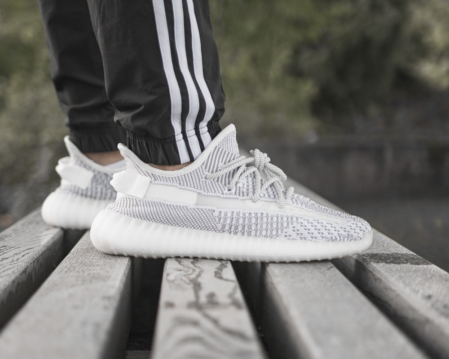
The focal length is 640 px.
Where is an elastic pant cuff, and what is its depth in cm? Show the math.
Location: (161, 146)
Endpoints: (129, 149), (220, 130)
Apparent span = √((220 − 129)² + (149 − 130)²) = 93 px
True span ≈ 9.9 cm
Distance = focal length × true span / apparent span = 640 × 9.9 / 93 = 68.1 cm
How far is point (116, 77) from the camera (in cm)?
65.4
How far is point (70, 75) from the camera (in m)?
0.85
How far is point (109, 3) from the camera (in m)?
0.64
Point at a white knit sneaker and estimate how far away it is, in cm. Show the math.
Location: (220, 212)
Endpoints: (108, 205), (368, 225)
Apparent span = √((368 − 108)² + (225 − 205)²) = 261 px
True span ≈ 27.9 cm
Distance = focal length × true span / apparent span = 640 × 27.9 / 261 = 68.4 cm
